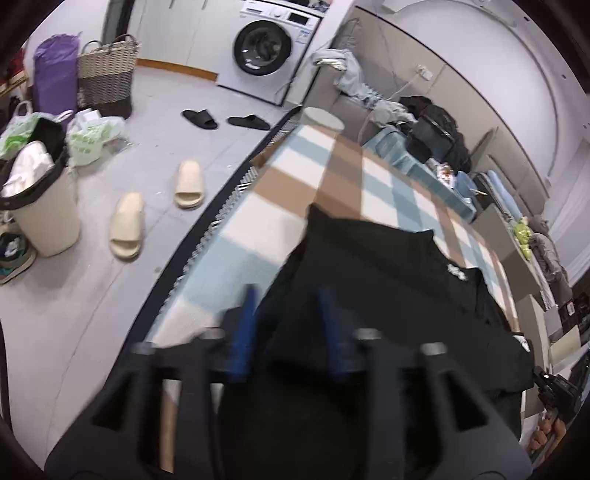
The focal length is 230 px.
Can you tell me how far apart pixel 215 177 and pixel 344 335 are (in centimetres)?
116.5

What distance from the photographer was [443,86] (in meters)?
1.673

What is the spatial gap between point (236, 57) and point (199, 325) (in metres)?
2.416

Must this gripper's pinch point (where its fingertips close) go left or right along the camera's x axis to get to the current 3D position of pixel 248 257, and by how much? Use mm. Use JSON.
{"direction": "left", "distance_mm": 40}

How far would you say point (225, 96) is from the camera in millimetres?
1836

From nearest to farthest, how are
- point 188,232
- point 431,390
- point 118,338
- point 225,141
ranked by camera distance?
1. point 431,390
2. point 118,338
3. point 188,232
4. point 225,141

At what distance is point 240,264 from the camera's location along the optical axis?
211mm

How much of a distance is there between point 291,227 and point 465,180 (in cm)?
155.9

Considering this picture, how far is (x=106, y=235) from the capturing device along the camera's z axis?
26.96 inches

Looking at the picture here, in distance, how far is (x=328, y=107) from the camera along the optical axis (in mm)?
1688

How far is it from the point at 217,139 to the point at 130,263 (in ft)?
3.221

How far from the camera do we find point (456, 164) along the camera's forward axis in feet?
4.429

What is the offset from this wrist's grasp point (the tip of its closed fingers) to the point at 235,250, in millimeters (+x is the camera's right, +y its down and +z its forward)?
(-54, -16, 89)

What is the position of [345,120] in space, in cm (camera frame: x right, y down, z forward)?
(47.0, -94.1, 171.6)

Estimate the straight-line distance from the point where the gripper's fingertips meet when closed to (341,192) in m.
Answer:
0.257

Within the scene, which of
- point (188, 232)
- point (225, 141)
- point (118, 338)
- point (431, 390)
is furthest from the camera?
point (225, 141)

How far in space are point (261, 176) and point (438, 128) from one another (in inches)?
56.96

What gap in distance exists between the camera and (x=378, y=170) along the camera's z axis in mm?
476

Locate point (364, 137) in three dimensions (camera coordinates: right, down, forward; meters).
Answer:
(0.634, -0.795, 1.723)

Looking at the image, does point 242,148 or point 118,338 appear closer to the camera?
point 118,338

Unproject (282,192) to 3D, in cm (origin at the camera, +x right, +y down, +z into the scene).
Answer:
(-1.0, -5.1, 30.0)

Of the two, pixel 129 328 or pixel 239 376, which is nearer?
pixel 239 376

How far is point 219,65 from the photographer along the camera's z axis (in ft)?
6.065

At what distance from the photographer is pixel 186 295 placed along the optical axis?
0.173 meters

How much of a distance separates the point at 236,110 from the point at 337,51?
100.4 centimetres

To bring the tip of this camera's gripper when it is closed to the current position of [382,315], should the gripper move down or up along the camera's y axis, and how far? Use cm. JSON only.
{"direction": "down", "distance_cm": 4.3}

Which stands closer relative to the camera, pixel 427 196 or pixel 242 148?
pixel 427 196
